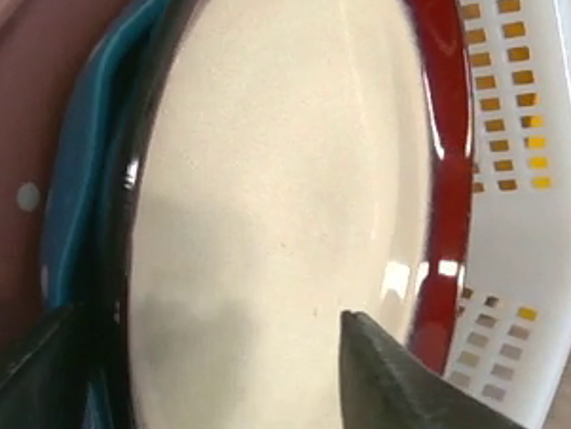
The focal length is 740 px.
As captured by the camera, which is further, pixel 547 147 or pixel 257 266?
pixel 547 147

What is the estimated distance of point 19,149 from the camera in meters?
0.167

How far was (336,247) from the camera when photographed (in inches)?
8.83

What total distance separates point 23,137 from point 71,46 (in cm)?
2.6

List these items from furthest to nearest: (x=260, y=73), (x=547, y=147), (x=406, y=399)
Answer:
1. (x=547, y=147)
2. (x=260, y=73)
3. (x=406, y=399)

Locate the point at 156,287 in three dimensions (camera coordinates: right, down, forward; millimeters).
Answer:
(-28, 16, 159)

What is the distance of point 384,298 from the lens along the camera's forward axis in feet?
0.832

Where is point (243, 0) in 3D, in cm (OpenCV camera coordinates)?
(-1.0, -5.0, 17.2)

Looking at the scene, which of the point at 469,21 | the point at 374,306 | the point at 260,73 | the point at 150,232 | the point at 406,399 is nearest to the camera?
the point at 406,399

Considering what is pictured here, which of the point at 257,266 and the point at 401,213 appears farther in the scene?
the point at 401,213

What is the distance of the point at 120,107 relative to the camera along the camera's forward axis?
0.134 m

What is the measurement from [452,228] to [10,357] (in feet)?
0.674

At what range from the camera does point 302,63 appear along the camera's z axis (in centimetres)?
19.7

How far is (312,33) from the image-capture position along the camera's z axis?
0.199 m

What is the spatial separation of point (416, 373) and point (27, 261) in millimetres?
102

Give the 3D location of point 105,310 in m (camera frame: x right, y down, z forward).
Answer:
(-0.030, 0.016, 0.123)

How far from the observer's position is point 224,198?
0.577 ft

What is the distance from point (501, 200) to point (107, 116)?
23.1 centimetres

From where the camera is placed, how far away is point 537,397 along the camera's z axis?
0.962 feet

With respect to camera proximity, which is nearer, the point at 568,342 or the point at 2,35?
the point at 2,35

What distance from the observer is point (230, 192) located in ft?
0.581

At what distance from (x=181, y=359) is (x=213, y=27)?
75 mm
